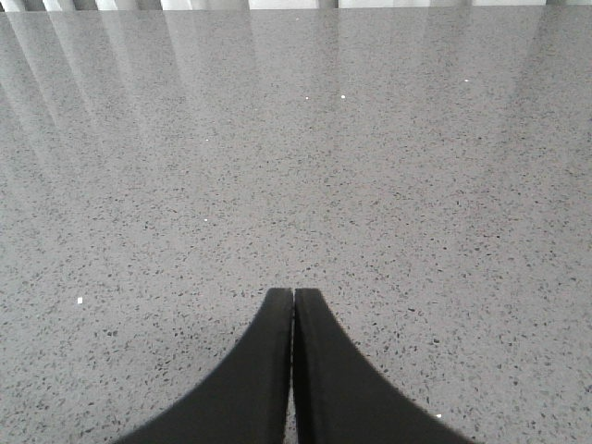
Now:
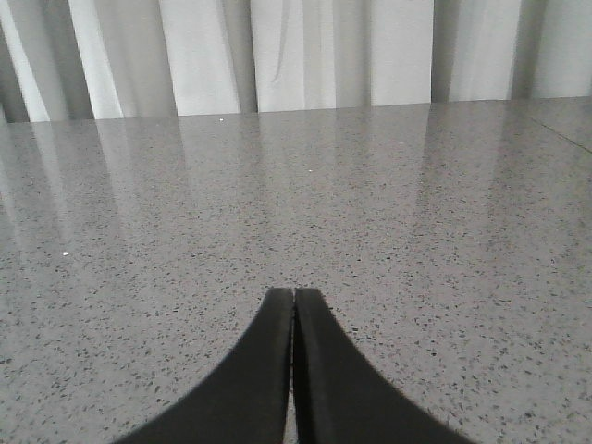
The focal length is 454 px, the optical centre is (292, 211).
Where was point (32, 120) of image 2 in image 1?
[100, 8]
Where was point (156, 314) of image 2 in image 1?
[242, 294]
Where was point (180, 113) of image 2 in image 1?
[252, 5]
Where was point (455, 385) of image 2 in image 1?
[533, 424]
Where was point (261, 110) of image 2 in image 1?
[342, 5]
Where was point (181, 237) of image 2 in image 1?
[261, 195]
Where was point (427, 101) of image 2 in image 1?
[541, 2]
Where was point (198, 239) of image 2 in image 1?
[278, 200]
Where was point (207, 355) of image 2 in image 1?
hidden
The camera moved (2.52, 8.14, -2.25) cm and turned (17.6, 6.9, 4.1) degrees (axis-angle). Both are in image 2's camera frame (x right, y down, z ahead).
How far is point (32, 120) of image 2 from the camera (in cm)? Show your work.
Same point in image 1: (100, 8)
Lens distortion: small
Corrected for the turn = (100, 8) rotated by (-17.6, -6.9, -4.1) degrees = (41, 168)
Shift in y = 168 - 120 = 48 px
Pixels from centre = 168 - 211 = -43 px
Depth = (focal length · move down - pixels from centre · move ahead) / shift = (454 · 8.14 - (-43) · (-2.25)) / 48 = (3695.56 - 96.75) / 48 = 3598.81 / 48 = 75.0 cm
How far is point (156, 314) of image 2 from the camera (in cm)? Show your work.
Same point in image 1: (242, 294)
Lens distortion: small
Corrected for the turn = (242, 294) rotated by (-17.6, -6.9, -4.1) degrees = (188, 462)
Shift in y = 462 - 314 = 148 px
Pixels from centre = 462 - 211 = 251 px
Depth = (focal length · move down - pixels from centre · move ahead) / shift = (454 · 8.14 - 251 · (-2.25)) / 148 = (3695.56 - (-564.75)) / 148 = 4260.31 / 148 = 28.8 cm
